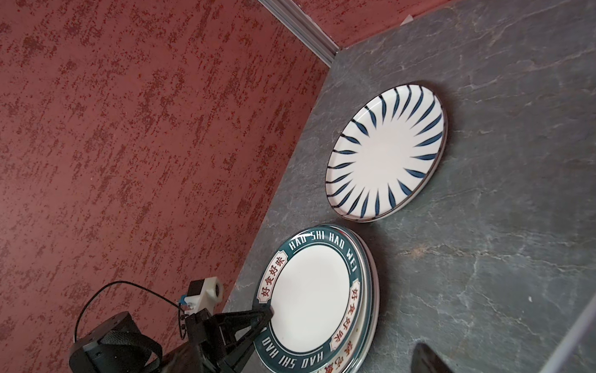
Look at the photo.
Of the surface at (345, 77) and the surface at (480, 292), the camera is farther from the surface at (345, 77).
Along the camera's viewing axis, the surface at (235, 256) is 681 mm out.
The depth at the surface at (480, 280) is 255 mm.
The actual distance between the surface at (235, 256) and the surface at (589, 314) is close to 607 mm.
Measured from the camera, the farther of the surface at (589, 314) and the surface at (168, 369) is the surface at (589, 314).
Along the camera's viewing axis, the surface at (513, 175) is 270 mm out.
The actual distance between the surface at (480, 292) and the surface at (168, 369) is close to 268 mm.
From the surface at (480, 280) to the surface at (513, 175) it is 99 mm.
